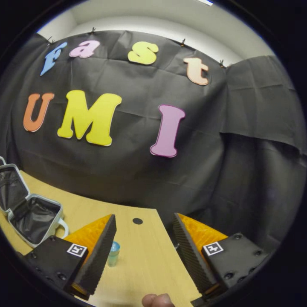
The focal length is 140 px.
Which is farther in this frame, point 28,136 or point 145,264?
point 28,136

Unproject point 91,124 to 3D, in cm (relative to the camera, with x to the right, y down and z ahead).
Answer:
(-33.7, -19.2, 70.9)

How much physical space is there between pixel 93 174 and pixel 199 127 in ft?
2.338

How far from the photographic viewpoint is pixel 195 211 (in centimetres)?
89.4

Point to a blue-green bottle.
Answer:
(113,253)

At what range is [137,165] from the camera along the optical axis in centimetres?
76.7

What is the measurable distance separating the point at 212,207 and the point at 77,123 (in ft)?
3.448

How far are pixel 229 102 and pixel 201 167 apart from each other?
1.930 feet

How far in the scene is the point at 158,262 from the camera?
369 millimetres

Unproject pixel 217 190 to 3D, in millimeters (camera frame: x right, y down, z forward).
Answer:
(446, 278, 865)

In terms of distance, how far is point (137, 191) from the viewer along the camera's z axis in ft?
2.600

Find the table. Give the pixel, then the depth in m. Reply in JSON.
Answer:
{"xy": [144, 264], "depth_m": 0.343}

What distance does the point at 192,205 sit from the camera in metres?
0.882

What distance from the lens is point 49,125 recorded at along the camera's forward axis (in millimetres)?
628

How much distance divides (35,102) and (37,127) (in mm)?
190

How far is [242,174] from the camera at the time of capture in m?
0.736

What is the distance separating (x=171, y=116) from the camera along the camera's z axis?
0.772 m

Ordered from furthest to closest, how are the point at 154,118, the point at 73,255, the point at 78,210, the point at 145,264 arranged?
1. the point at 154,118
2. the point at 78,210
3. the point at 145,264
4. the point at 73,255

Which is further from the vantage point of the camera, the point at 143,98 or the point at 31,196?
the point at 143,98
